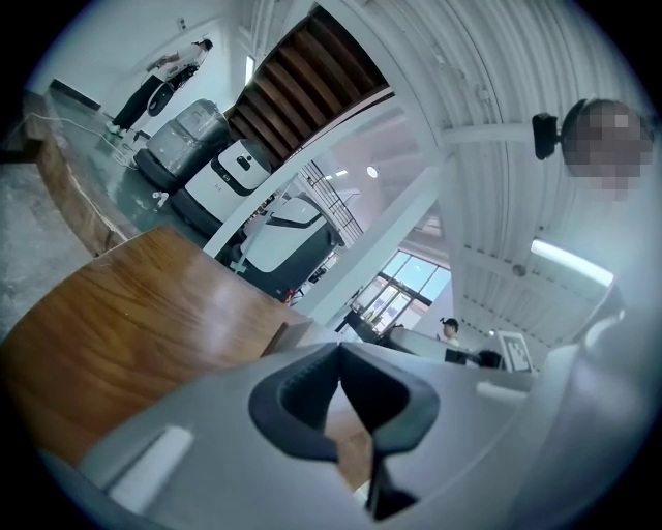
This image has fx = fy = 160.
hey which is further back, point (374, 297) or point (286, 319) Point (374, 297) is further away.
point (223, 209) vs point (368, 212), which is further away The farther one is point (368, 212).
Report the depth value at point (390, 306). Looks like 22.5 feet.
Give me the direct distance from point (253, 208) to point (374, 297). I get 24.3 feet.
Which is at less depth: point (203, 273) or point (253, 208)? Point (203, 273), I think.
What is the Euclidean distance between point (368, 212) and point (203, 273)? 26.1 feet or so.
